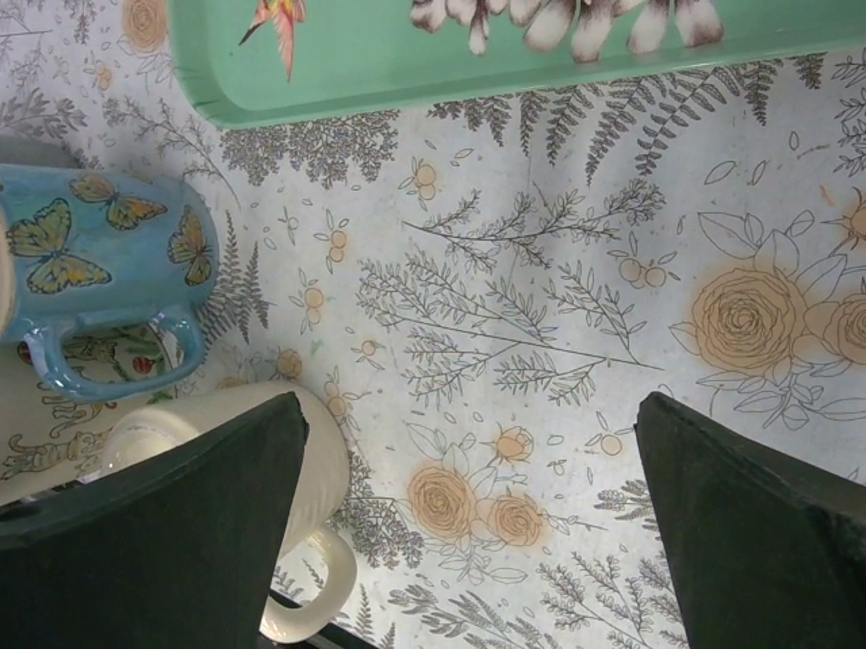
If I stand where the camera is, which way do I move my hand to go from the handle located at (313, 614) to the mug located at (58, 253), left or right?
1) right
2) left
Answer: 2
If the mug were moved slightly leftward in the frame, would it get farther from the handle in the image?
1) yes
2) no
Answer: 1
